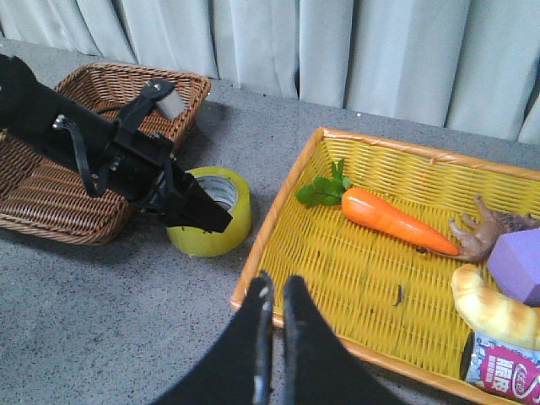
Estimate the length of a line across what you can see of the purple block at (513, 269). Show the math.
True size ≈ 6.4 cm
Opposite edges: (513, 233), (513, 297)
Size in pixels = 297 − 233 = 64 px
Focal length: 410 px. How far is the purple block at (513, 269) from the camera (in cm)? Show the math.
Depth = focal length × true size / size in pixels = 410 × 6.4 / 64 = 41.0 cm
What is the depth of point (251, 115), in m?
0.70
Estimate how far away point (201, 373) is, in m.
0.07
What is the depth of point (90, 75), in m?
0.69
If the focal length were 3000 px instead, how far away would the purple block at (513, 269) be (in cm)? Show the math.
Depth = focal length × true size / size in pixels = 3000 × 6.4 / 64 = 300.0 cm
